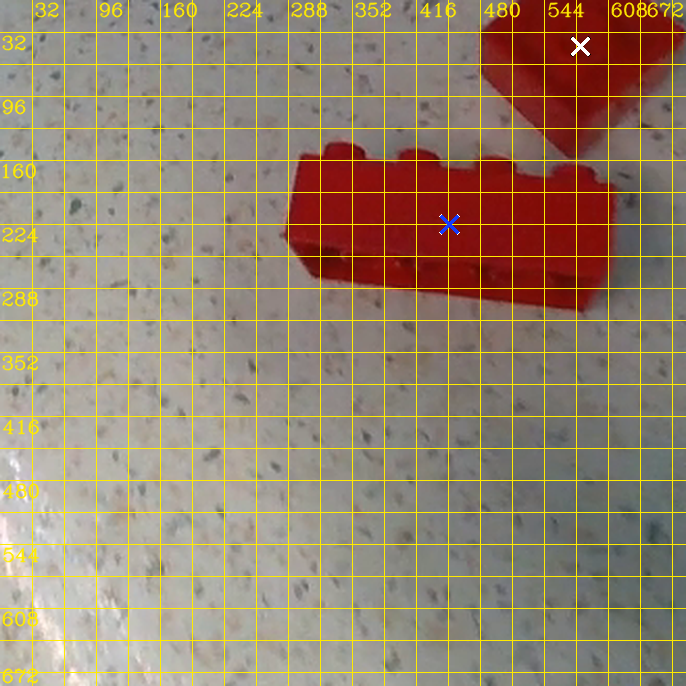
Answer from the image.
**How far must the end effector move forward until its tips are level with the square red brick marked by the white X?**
Close to 11.1 centimetres.

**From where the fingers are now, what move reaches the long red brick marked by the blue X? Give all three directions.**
That's 1.7 centimetres to the right, 0.8 centimetres up and 7.8 centimetres forward.

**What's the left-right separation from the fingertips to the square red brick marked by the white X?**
Maybe 4.7 centimetres to the right.

